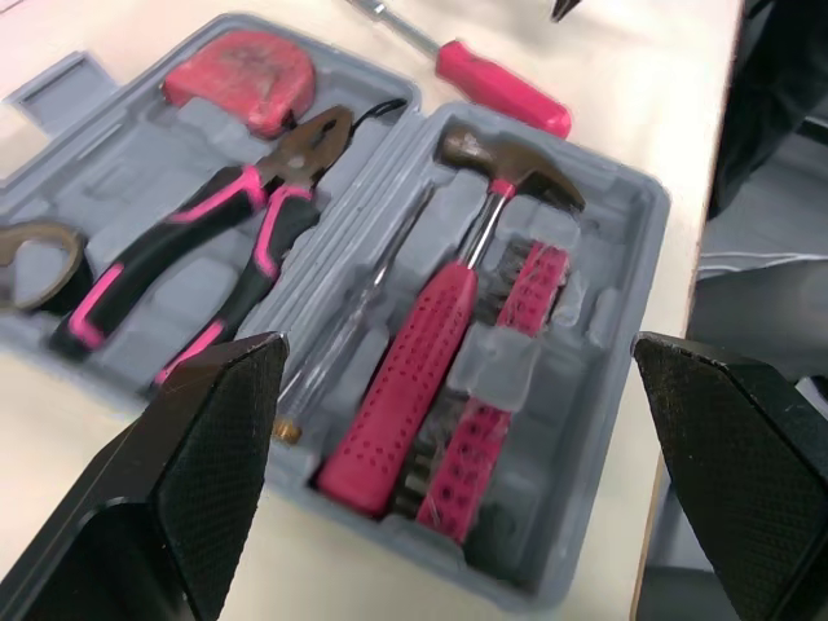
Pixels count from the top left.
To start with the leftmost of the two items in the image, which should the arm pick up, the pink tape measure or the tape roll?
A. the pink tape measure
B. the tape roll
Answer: B
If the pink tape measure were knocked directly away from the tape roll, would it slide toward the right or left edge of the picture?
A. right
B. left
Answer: A
